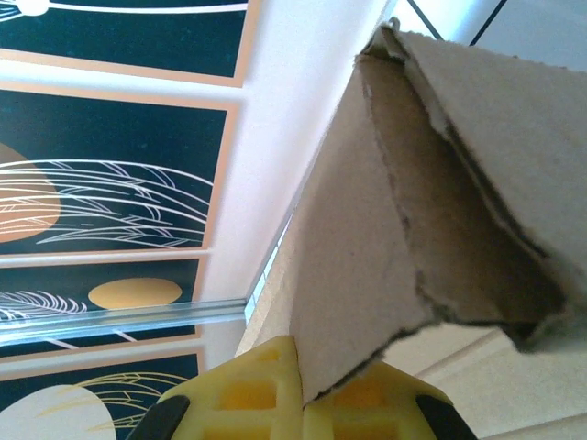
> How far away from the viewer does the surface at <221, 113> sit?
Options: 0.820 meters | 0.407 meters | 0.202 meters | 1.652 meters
0.407 meters
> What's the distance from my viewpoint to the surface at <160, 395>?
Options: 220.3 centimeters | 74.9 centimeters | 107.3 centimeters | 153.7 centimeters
74.9 centimeters
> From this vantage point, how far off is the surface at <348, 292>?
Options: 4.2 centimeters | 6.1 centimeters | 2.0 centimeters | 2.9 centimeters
6.1 centimeters
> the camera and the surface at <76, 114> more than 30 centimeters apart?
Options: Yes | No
Yes
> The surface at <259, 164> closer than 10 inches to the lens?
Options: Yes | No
No
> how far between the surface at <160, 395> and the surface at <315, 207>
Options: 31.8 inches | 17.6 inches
31.8 inches
